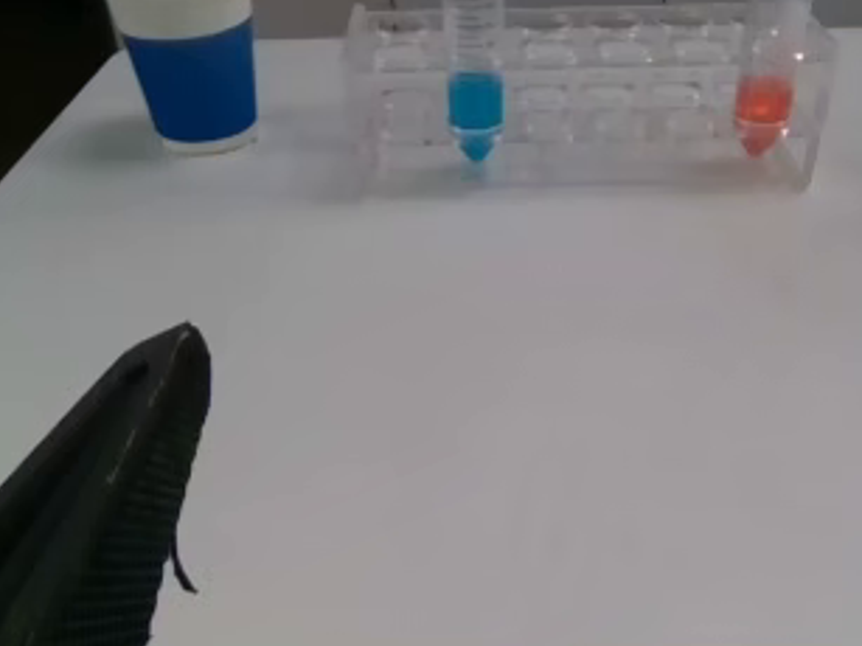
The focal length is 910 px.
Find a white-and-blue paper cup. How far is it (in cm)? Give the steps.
Location: (211, 105)
Edge pixels: (129, 56), (250, 52)
Size in the image = sqrt((250 - 129)**2 + (56 - 52)**2) = 121 px
Physical size ~ 6.3 cm
Depth = focal length * physical size / size in the image = 910 * 6.3 / 121 = 47.4 cm
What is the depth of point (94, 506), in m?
0.085
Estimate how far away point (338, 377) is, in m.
0.359
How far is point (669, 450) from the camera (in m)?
0.324
